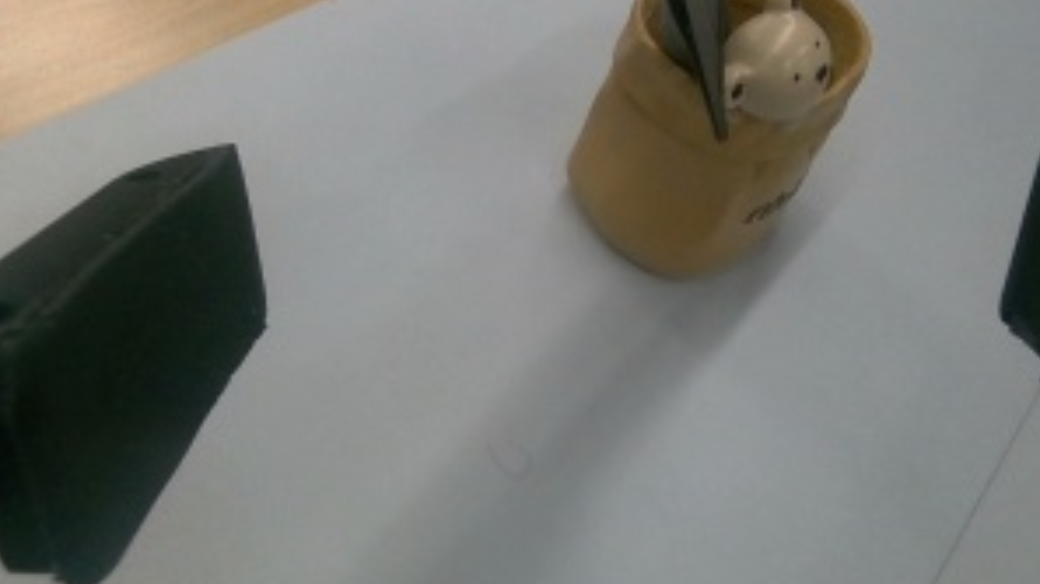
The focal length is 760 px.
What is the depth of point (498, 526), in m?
0.203
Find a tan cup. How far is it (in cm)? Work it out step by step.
Location: (684, 194)
Edge pixels: (615, 60), (806, 163)
Size in the image = sqrt((806 - 615)^2 + (163 - 60)^2) = 217 px
Actual size ≈ 6.5 cm
Distance from the camera = focal length * actual size / size in the image = 760 * 6.5 / 217 = 22.8 cm
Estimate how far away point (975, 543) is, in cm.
22.5
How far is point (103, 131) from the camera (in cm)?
25.3
